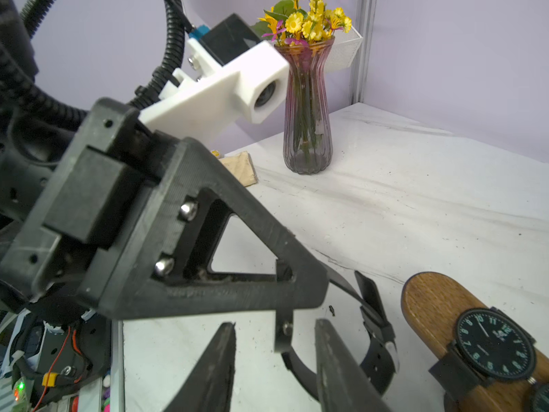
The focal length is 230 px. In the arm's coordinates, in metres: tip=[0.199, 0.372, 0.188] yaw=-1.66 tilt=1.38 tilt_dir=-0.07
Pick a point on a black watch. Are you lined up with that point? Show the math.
Black watch: at (490, 352)
Where the gripper would land if lowered vertically: (274, 333)
Offset right in the picture ≈ 0.133 m
Offset up in the picture ≈ 0.019 m (measured in the arm's xy plane; from this camera angle, the point appears below the landing spot)
Picture right, in the arm's axes = (cos(yaw), sin(yaw)) = (cos(-1.66), sin(-1.66)) = (-0.089, -0.996)
Picture up, in the arm's axes = (-sin(yaw), cos(yaw)) = (0.996, -0.089)
Move = offset right * picture right + offset up * picture up = 0.133 * (-0.089, -0.996) + 0.019 * (0.996, -0.089) = (0.007, -0.134) m
Goal = tip + move = (0.199, 0.372) + (0.007, -0.134) = (0.206, 0.238) m
Length of the move = sqrt(0.007^2 + (-0.134)^2) = 0.134 m
Lined up (within 0.02 m)? 0.134 >= 0.02, so no
